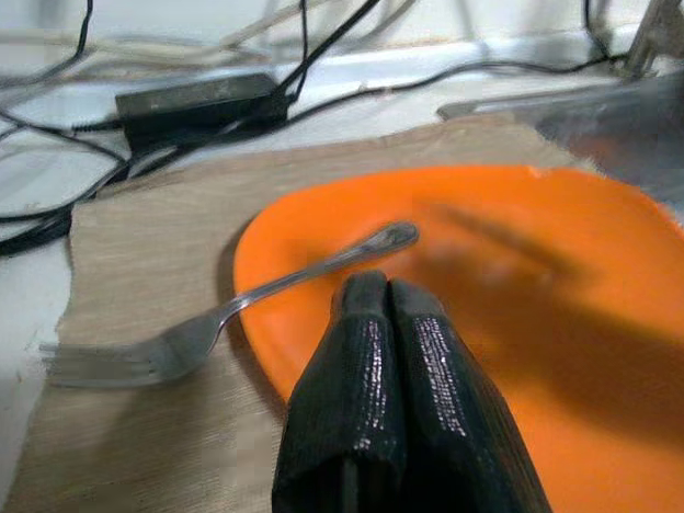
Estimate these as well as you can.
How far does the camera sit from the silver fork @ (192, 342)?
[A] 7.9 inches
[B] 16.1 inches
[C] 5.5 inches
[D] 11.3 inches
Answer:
[A] 7.9 inches
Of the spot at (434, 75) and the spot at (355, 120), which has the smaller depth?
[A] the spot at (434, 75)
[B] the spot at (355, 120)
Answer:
[B] the spot at (355, 120)
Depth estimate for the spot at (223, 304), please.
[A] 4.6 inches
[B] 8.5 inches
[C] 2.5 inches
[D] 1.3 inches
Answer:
[B] 8.5 inches
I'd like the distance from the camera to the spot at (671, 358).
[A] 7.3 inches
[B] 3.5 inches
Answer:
[A] 7.3 inches
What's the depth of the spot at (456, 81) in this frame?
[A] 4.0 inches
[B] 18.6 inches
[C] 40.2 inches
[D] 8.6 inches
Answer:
[B] 18.6 inches
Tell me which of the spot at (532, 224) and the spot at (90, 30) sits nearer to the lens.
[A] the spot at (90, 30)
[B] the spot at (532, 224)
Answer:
[B] the spot at (532, 224)
